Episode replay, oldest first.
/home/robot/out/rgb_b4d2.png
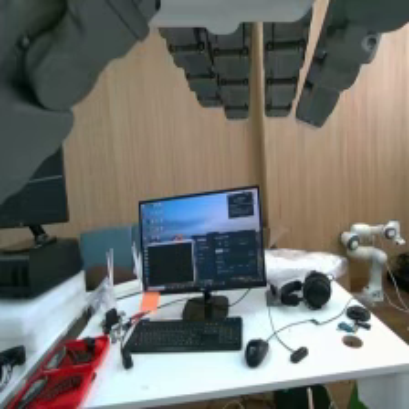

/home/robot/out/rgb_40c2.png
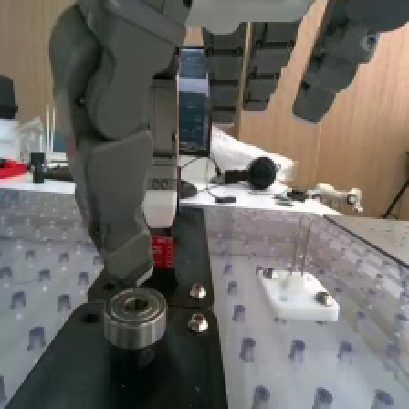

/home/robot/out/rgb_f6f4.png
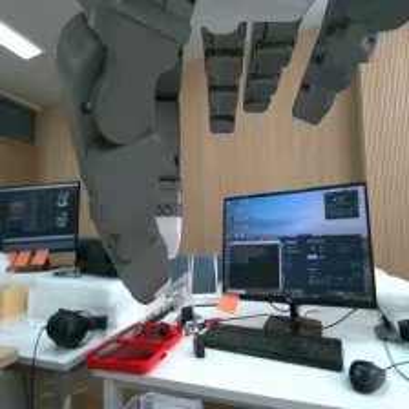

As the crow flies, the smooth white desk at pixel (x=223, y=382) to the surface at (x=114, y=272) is 0.68 meters.
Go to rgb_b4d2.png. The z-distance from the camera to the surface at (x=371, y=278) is 2.47 meters.
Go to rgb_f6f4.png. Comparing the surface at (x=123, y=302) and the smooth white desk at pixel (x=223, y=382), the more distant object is the surface at (x=123, y=302).
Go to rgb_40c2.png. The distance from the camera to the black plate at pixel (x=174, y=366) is 0.10 meters.
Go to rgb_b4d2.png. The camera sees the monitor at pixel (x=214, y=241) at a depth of 1.08 meters.
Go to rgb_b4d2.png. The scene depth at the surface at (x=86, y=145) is 2.81 meters.
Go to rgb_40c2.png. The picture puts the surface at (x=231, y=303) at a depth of 0.15 meters.
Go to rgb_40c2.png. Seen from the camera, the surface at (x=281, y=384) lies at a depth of 0.10 meters.
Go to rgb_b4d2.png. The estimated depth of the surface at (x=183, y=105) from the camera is 2.79 meters.
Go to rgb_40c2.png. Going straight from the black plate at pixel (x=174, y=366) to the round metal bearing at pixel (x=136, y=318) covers 0.02 meters.
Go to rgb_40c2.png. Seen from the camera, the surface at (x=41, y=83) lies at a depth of 2.60 meters.
